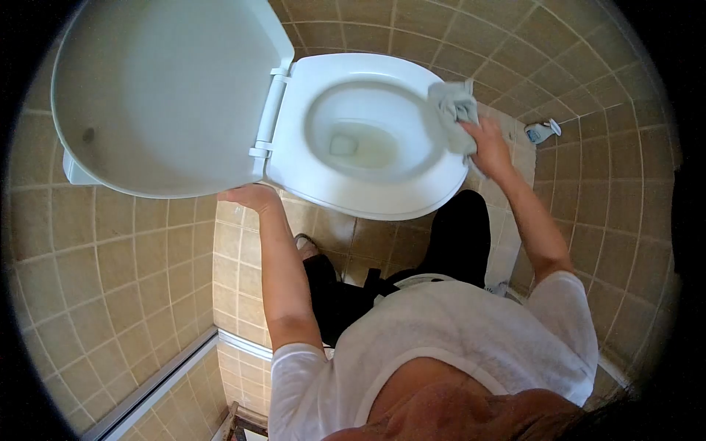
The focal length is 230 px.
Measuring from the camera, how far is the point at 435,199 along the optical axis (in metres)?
0.43

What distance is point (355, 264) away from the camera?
84.5 cm

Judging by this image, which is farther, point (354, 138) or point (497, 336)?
point (354, 138)

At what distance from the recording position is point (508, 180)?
0.32m

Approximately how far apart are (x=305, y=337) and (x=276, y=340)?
0.05 meters

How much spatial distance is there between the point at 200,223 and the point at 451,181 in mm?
870

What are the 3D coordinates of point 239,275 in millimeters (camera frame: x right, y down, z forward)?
(-464, 239, 890)

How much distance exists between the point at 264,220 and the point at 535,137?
104.2 cm

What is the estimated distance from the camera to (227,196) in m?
0.32

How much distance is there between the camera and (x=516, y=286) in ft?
2.48

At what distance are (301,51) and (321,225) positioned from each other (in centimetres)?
66.7

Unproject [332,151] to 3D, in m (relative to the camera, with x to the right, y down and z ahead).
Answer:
(-0.038, -0.211, 0.660)

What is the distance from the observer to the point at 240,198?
33.2 cm

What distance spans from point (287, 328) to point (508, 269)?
0.93 meters

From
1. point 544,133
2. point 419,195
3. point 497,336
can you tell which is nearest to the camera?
point 497,336

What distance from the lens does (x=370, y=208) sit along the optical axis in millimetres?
461

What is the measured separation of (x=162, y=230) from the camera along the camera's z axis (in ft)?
1.82

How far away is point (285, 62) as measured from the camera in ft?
1.27

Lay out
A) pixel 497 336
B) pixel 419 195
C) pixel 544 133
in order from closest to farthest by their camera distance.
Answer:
pixel 497 336
pixel 419 195
pixel 544 133

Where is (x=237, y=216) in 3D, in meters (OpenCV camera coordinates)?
(-0.455, -0.019, 0.873)

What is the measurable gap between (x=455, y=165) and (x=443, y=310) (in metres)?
0.28
